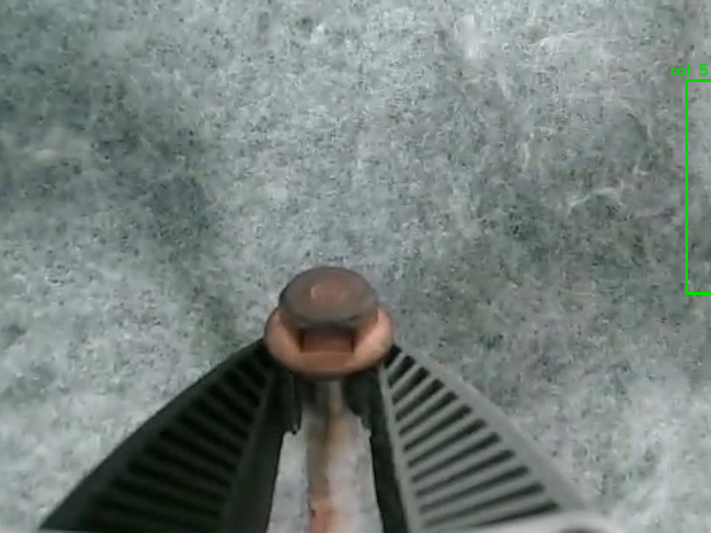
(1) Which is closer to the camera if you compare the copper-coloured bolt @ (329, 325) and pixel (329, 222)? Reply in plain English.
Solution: The copper-coloured bolt @ (329, 325) is the nearer one.
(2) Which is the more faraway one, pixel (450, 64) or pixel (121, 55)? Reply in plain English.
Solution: Pixel (450, 64) lies farther out.
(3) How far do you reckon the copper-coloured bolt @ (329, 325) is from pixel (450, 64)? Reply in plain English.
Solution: 10.5 cm or so.
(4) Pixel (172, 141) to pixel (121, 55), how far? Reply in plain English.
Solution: I'd say 2.4 cm.
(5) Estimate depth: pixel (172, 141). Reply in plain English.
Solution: 16.6 cm.
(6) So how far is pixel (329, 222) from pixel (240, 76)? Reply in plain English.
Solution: approx 4.4 cm
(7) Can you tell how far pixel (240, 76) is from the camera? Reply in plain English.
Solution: Around 17.1 cm.
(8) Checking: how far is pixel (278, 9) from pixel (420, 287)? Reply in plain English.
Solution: roughly 8.2 cm
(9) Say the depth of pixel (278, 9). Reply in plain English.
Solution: 17.4 cm.
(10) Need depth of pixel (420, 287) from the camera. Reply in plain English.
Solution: Pixel (420, 287) sits about 18.5 cm away.
